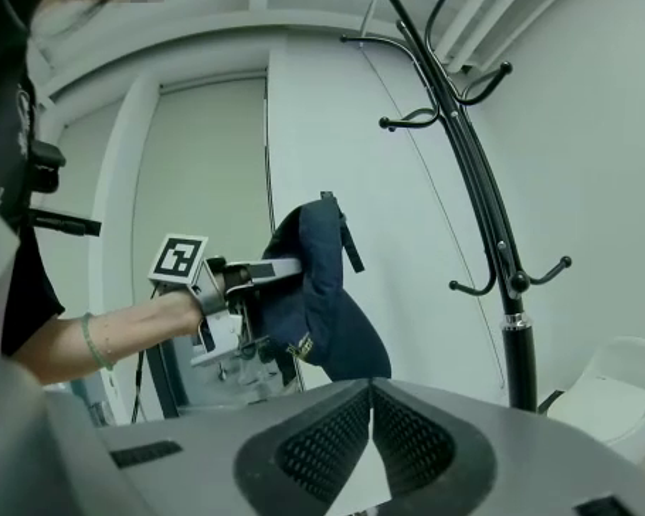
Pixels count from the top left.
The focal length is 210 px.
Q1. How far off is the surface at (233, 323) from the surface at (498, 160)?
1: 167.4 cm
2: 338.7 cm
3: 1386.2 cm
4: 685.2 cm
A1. 1

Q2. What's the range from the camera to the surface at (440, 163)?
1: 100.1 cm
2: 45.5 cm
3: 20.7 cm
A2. 1

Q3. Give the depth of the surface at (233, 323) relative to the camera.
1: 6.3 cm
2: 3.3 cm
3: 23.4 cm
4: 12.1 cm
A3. 3

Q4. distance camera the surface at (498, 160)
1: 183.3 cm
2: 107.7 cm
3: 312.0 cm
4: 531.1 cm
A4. 2

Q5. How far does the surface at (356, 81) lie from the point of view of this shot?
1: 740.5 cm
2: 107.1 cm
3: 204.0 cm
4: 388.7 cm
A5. 2

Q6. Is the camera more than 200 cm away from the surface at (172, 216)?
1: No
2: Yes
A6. 1

